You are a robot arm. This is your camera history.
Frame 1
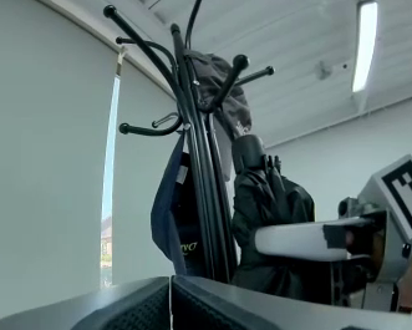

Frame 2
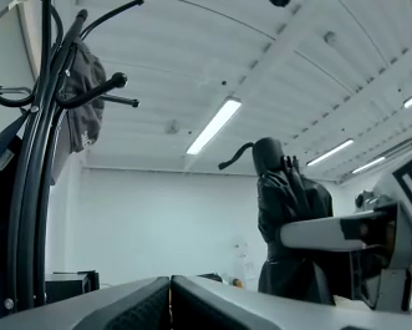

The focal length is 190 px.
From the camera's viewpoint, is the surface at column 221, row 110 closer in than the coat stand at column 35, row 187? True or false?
False.

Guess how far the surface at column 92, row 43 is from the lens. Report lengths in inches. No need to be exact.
54 inches.

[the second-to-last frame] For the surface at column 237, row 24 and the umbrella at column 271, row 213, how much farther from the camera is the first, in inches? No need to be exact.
55 inches.

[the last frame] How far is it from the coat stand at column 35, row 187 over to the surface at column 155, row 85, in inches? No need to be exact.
83 inches.

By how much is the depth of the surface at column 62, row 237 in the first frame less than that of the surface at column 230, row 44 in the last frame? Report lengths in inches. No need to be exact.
48 inches.

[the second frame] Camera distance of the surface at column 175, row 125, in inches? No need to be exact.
93 inches.

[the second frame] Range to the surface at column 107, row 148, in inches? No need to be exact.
112 inches.

